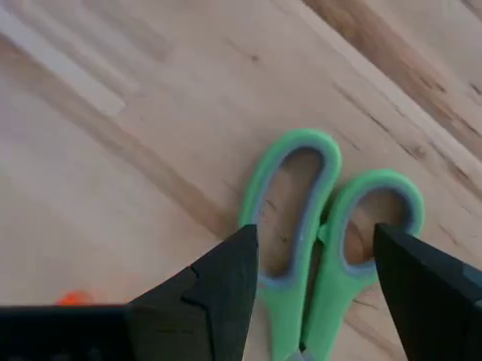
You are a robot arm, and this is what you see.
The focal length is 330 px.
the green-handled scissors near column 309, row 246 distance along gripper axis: 2 centimetres
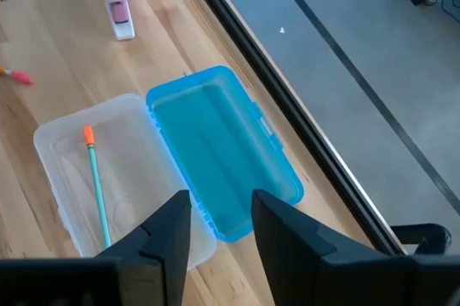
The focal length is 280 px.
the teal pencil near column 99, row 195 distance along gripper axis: 19 centimetres
